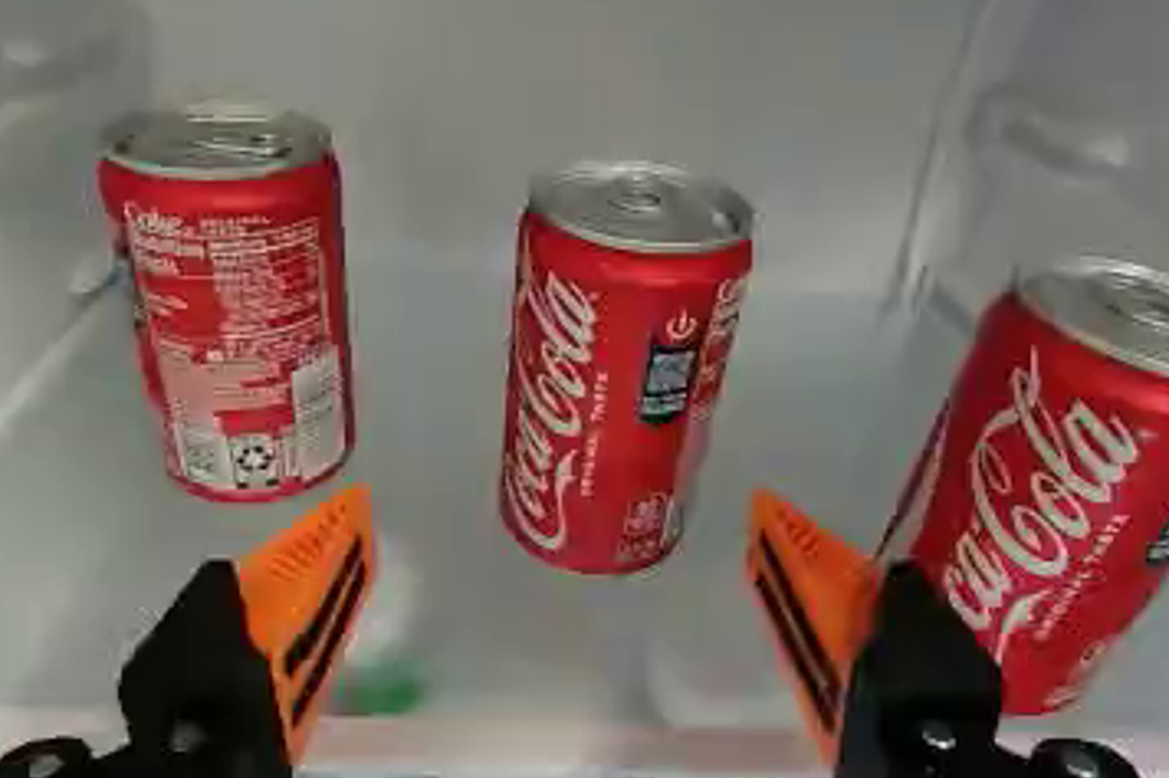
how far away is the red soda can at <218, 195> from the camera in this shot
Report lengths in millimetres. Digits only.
181
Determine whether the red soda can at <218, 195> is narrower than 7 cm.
yep
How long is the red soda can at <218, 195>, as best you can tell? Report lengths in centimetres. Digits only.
11.0
